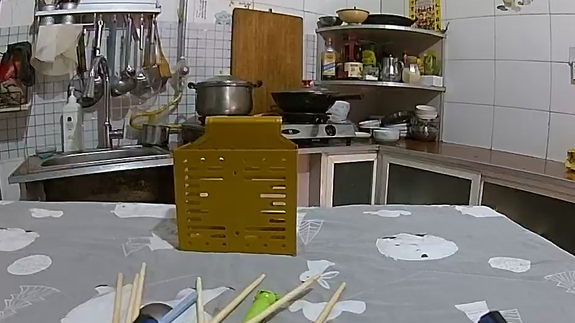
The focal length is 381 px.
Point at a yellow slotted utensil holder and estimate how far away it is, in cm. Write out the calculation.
Position in the image: (235, 189)
Opposite edges: (174, 186), (296, 186)
Apparent size = 296 - 174 = 122 px
Physical size ≈ 15.2 cm
Distance from the camera = focal length × physical size / apparent size = 381 × 15.2 / 122 = 47.5 cm
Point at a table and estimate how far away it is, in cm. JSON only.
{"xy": [439, 292], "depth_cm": 37.4}
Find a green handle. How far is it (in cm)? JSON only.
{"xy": [256, 307], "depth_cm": 32.7}
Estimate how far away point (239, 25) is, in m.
1.79
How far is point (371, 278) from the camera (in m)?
0.41
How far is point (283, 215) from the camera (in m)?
0.46
